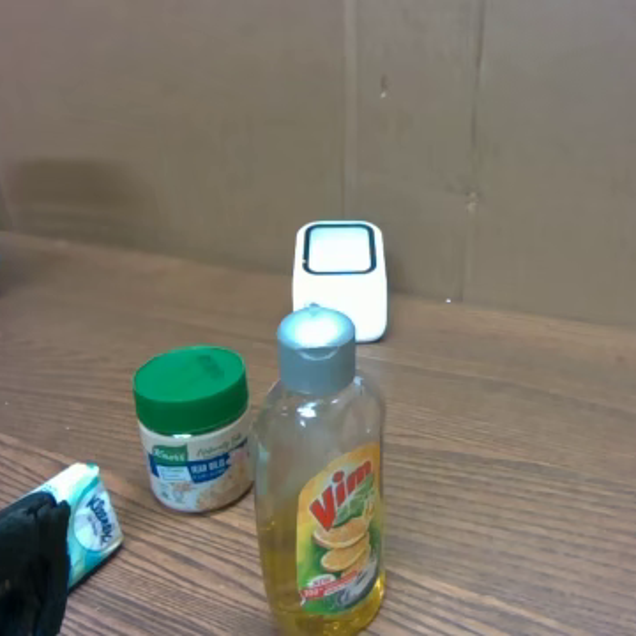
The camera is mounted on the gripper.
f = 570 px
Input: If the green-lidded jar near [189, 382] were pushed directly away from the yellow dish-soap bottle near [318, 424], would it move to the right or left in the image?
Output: left
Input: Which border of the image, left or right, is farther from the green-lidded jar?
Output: right
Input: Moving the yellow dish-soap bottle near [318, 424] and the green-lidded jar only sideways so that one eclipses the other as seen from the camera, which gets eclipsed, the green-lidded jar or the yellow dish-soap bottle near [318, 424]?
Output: the green-lidded jar
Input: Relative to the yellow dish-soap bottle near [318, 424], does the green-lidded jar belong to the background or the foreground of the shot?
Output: the background
